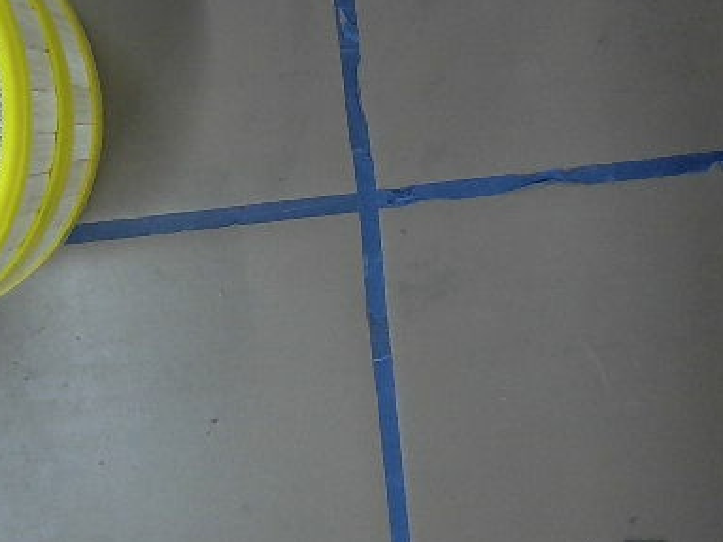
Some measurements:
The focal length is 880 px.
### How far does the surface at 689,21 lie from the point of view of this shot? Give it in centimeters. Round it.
45 cm

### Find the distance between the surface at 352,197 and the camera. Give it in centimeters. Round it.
45 cm

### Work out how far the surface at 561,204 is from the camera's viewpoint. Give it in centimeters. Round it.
46 cm

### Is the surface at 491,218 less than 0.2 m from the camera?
No

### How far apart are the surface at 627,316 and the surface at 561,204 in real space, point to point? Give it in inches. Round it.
3 in

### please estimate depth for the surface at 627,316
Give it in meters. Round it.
0.47 m

